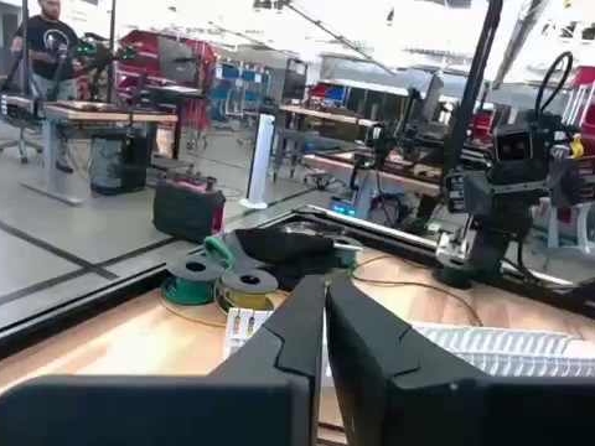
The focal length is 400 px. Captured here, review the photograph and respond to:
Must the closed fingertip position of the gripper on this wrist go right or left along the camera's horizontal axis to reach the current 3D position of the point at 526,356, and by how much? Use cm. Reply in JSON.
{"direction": "right", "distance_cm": 22.8}

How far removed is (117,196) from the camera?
11.877 ft

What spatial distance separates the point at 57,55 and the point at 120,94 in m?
0.58

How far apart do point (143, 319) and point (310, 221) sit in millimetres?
484

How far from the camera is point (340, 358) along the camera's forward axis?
0.09 m

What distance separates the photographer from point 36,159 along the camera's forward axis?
4275mm

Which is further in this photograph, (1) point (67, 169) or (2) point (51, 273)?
(1) point (67, 169)

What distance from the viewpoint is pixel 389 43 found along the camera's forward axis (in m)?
3.74

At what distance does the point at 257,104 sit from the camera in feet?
14.04

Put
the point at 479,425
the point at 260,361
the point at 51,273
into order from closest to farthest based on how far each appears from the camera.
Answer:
the point at 479,425, the point at 260,361, the point at 51,273

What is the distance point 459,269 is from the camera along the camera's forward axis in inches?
26.30

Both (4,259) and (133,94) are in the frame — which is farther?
(133,94)

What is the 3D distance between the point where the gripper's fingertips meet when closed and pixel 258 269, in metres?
0.46

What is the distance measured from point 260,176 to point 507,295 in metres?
2.79

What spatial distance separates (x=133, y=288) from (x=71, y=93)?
147.80 inches

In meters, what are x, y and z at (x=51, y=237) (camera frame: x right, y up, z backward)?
(-1.634, -0.094, -2.608)

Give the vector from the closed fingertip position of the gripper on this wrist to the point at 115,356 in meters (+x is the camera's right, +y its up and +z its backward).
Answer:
(-0.170, -0.099, -0.243)

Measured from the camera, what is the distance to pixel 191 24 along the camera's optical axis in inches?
162.24

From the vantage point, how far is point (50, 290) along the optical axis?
2.05 meters

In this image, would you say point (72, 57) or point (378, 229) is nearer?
point (378, 229)

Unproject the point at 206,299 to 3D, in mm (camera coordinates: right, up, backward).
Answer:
(-107, -90, -469)

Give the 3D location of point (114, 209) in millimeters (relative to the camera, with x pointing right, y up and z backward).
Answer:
(-1520, 108, -3290)

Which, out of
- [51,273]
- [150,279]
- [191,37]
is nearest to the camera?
[150,279]

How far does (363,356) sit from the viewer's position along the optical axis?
2.77 inches

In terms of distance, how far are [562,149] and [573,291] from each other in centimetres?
26.2

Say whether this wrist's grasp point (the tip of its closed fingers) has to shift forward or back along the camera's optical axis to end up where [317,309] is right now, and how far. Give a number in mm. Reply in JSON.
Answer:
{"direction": "back", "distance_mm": 26}

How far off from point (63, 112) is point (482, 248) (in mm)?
3108
